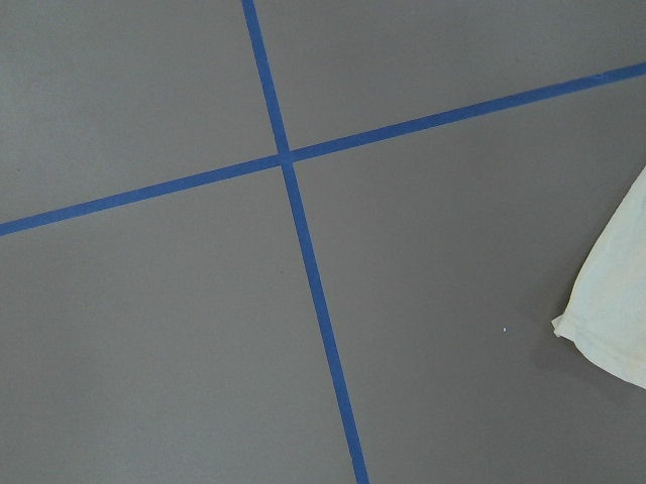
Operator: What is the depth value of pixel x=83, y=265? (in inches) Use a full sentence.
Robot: The distance between the lens and pixel x=83, y=265 is 15.7 in.
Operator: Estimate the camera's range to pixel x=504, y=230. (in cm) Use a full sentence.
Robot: The z-distance from the camera to pixel x=504, y=230 is 38.3 cm.
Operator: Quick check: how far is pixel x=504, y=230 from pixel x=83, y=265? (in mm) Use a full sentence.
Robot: The estimated distance from pixel x=83, y=265 to pixel x=504, y=230 is 353 mm.
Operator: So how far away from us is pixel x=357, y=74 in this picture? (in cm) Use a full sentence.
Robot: Relative to the camera, pixel x=357, y=74 sits at a depth of 39.2 cm.
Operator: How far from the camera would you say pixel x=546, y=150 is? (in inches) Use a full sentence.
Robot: Pixel x=546, y=150 has a depth from the camera of 15.1 in.
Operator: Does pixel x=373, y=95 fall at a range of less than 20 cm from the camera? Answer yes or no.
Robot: No.
